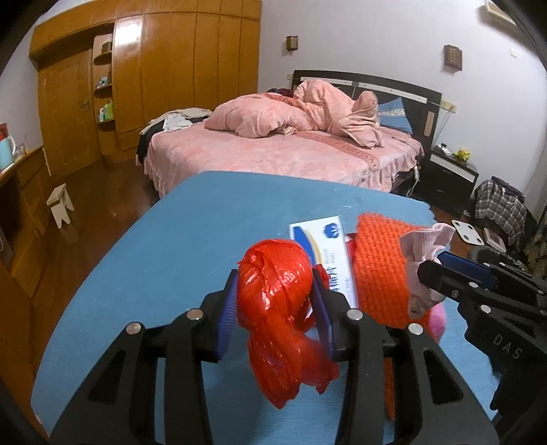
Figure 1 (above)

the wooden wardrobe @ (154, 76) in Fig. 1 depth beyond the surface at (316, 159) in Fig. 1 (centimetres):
113.3
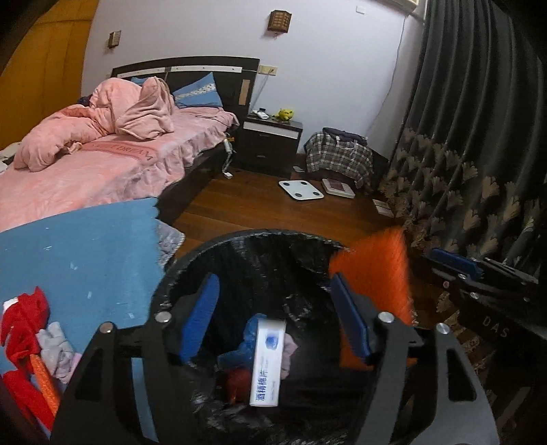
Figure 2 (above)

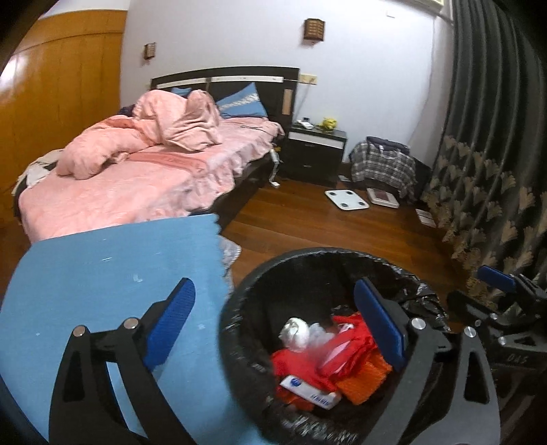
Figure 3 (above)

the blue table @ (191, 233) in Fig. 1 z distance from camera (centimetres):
31.0
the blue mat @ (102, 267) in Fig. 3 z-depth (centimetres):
28.7
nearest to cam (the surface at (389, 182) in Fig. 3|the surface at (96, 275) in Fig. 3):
surface at (96, 275) in Fig. 3
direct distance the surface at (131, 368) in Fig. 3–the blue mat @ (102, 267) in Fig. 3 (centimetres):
36.6
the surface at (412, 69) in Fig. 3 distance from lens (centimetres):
126.7
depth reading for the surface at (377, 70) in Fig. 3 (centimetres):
141.0
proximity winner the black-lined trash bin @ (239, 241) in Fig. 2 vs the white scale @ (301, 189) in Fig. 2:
black-lined trash bin
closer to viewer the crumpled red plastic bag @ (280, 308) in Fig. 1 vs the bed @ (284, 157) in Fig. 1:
crumpled red plastic bag
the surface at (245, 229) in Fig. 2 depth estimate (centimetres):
119.0
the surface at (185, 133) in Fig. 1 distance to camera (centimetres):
107.7
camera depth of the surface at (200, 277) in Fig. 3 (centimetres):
31.3
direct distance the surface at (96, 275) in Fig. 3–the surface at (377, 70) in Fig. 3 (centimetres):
232.0
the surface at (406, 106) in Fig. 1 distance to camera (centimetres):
157.4
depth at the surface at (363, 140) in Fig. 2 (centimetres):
174.3
